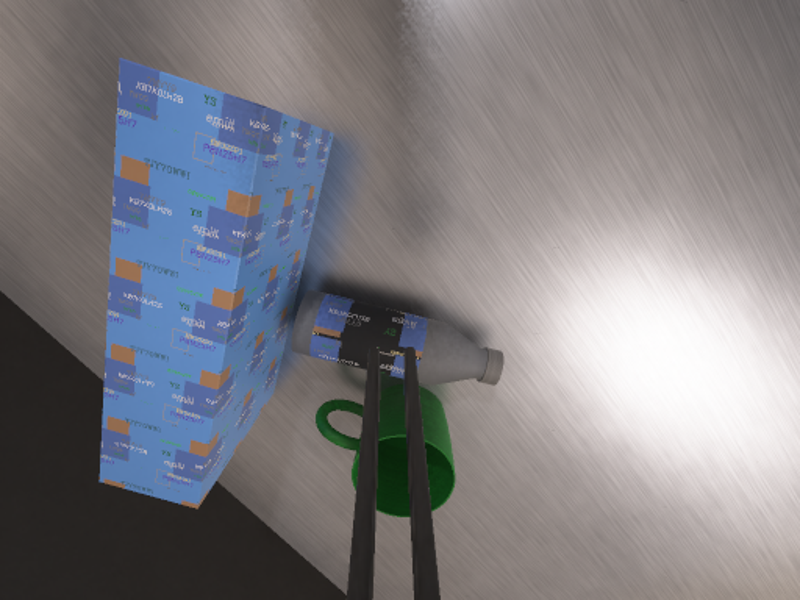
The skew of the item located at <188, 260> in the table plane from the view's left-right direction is 73 degrees.
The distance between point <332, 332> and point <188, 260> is 12.2 cm.
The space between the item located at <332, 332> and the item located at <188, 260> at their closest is 1.4 cm.
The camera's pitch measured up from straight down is 20 degrees.
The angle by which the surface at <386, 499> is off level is 89 degrees.
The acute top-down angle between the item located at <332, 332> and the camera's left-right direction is 14 degrees.
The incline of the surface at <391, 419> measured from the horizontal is 89 degrees.
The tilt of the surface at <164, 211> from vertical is 90 degrees.
